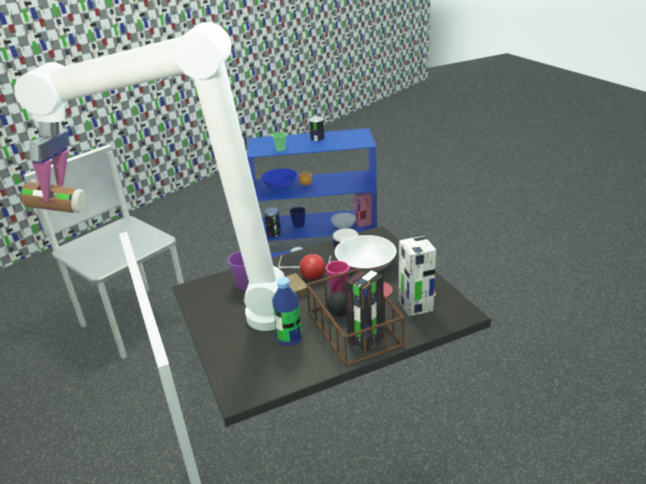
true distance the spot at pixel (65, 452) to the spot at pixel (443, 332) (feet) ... 5
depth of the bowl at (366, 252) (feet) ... 6
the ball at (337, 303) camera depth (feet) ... 5
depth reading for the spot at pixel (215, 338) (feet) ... 5
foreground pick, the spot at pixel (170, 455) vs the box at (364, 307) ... box at (364, 307)
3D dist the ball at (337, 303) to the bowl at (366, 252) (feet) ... 1
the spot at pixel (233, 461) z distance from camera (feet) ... 7
